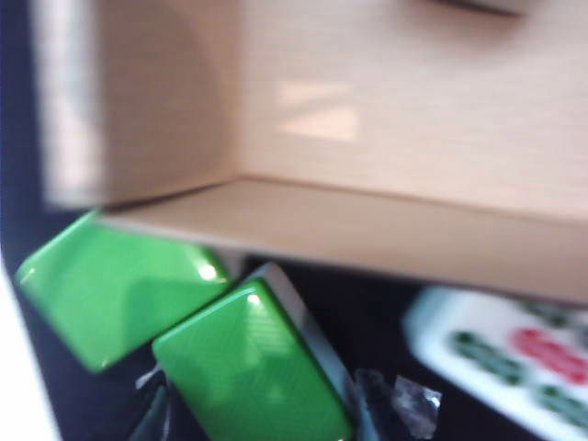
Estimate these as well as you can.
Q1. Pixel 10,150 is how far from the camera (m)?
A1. 0.121 meters

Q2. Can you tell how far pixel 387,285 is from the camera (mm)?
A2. 110 millimeters

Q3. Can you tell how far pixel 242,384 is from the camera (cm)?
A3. 9.5 centimeters

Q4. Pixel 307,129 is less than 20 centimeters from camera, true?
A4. yes

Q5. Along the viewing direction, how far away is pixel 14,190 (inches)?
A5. 4.8 inches

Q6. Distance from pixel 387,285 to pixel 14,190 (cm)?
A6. 11.1 centimeters

